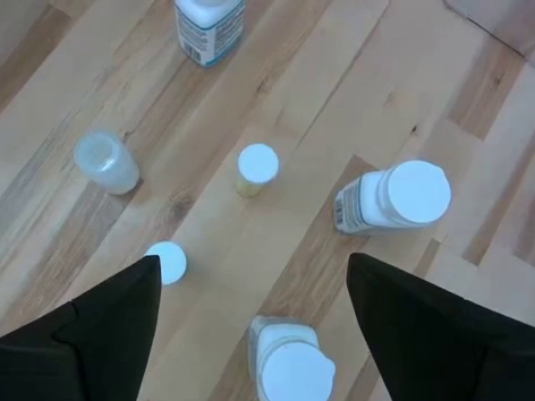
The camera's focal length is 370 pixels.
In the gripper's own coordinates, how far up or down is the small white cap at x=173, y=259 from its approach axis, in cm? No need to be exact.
Down 5 centimeters.
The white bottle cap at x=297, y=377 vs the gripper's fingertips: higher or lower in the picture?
Lower.
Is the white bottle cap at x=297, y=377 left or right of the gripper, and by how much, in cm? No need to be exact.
Right 3 centimeters.
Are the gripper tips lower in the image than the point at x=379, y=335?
No.
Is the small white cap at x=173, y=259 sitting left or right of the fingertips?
Left.
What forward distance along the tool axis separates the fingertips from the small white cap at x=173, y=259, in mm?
105 millimeters.
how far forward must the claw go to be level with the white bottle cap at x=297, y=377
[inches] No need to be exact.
2 inches.
